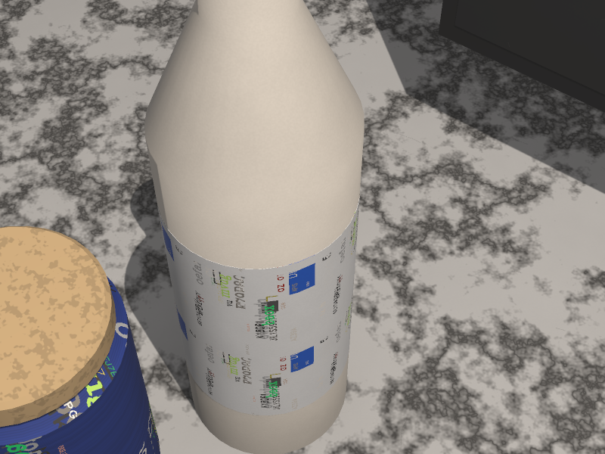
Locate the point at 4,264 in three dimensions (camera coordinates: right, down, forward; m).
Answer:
(-0.111, 0.014, 0.372)

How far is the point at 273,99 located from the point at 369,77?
327 mm

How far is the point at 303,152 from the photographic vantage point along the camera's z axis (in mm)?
319

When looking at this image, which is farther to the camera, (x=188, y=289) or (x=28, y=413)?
(x=188, y=289)

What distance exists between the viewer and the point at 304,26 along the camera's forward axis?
0.306m

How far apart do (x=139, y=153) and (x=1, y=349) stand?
252mm

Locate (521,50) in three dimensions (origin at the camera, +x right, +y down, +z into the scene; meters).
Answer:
(0.110, -0.089, 0.504)

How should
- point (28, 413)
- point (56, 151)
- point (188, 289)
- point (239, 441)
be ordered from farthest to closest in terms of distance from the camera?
point (56, 151) → point (239, 441) → point (188, 289) → point (28, 413)

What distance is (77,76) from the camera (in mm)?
626

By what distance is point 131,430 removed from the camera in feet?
1.316

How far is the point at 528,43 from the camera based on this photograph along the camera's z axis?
49.8 centimetres

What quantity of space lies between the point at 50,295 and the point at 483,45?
0.882 ft

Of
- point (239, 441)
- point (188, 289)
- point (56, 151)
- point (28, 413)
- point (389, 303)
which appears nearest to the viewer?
point (28, 413)

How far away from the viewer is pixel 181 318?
1.359 feet

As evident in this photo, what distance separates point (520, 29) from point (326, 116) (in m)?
0.211

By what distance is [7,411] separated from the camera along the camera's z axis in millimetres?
339

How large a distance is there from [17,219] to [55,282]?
203 millimetres

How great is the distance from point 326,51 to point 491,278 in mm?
245

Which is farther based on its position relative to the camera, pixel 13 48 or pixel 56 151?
pixel 13 48

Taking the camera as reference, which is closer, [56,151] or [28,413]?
[28,413]

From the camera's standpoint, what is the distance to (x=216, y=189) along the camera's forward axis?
0.322 m

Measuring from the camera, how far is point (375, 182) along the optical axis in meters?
0.573

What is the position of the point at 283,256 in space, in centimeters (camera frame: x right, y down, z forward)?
(-0.6, 1.0, 34.8)
